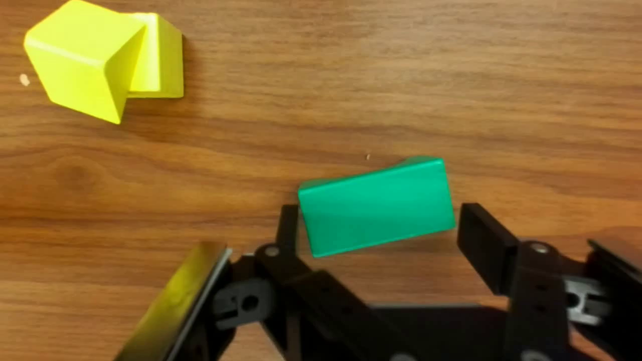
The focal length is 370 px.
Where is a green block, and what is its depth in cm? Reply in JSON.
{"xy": [379, 211], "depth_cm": 15.5}
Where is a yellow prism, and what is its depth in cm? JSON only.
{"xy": [83, 60], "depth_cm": 13.2}
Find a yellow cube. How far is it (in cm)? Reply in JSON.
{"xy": [168, 60], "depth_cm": 16.2}
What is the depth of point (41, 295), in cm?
19.0
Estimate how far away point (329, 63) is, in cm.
17.9
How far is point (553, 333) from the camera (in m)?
0.076
